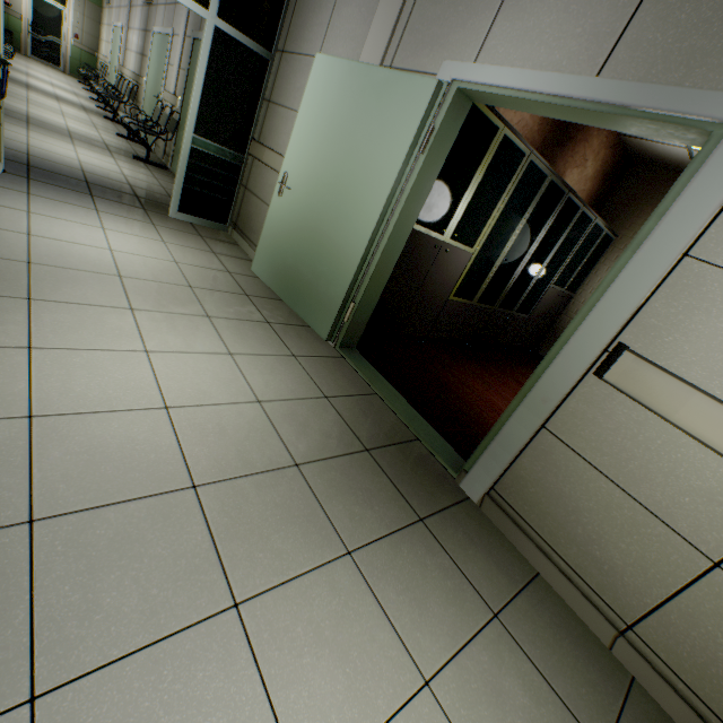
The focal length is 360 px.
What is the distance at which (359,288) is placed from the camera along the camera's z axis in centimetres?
299

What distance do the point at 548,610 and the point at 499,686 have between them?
55 cm

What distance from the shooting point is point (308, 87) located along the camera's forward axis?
10.4 ft

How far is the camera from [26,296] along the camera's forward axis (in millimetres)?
2064

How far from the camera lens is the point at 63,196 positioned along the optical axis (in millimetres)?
3553

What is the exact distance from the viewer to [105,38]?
42.2 ft

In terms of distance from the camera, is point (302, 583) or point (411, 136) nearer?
point (302, 583)

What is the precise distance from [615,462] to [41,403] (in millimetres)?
2568

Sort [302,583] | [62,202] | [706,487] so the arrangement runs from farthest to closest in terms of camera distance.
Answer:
[62,202] > [706,487] > [302,583]

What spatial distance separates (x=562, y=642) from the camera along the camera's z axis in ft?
5.29

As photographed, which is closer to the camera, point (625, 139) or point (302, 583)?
point (302, 583)

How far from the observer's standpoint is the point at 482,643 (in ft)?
4.76

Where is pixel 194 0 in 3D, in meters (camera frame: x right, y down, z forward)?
(-1.60, -3.47, 3.47)

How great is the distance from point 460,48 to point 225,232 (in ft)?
11.6

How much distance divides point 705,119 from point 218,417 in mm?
2545

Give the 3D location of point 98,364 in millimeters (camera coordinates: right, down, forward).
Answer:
(-1349, 15, 1856)

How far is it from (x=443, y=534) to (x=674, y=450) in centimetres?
110

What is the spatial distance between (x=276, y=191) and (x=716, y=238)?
3319 millimetres

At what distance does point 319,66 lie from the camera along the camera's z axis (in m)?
3.09

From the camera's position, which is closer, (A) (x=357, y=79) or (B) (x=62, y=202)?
(A) (x=357, y=79)

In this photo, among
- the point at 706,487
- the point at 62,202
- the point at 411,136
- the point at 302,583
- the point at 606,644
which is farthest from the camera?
the point at 62,202

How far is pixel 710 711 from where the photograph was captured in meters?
1.46

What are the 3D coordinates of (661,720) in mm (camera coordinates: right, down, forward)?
(1241, 1484, 1496)
